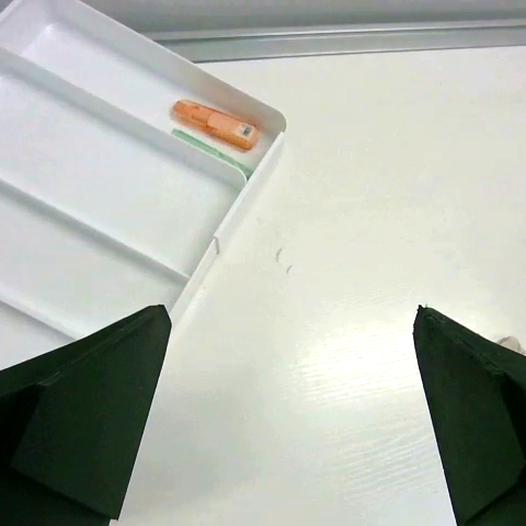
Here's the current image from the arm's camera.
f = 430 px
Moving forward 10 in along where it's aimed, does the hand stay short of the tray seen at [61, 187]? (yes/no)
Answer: no
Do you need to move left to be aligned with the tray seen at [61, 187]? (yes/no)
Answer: yes
